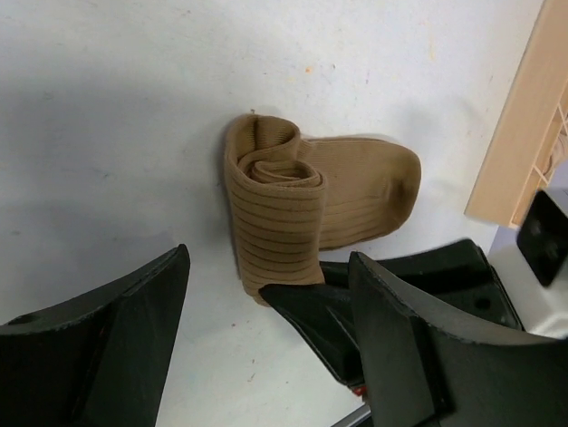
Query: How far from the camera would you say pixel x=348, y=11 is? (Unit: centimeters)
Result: Roughly 20.1 centimeters.
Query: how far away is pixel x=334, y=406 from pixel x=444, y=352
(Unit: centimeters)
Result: Estimated: 35.4 centimeters.
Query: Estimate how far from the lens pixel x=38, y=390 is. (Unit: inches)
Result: Pixel x=38, y=390 sits about 2.4 inches away.
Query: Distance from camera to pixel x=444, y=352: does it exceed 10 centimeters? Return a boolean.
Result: False
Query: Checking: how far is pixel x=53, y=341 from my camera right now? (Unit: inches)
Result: Depth: 2.5 inches.
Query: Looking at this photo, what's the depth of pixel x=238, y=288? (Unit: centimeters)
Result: Its depth is about 21.0 centimeters.
